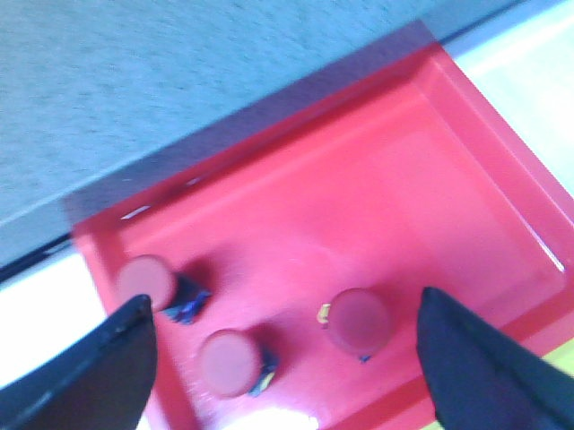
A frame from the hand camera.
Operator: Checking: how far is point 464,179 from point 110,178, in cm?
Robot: Around 26.3 cm.
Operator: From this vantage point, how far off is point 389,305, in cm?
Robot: Around 32.7 cm.
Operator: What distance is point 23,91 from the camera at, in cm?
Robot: Around 30.3 cm.
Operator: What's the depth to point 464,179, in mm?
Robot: Around 352 mm.
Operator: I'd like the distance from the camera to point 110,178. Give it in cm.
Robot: Around 28.4 cm.
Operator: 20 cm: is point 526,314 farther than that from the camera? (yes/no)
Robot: Yes.
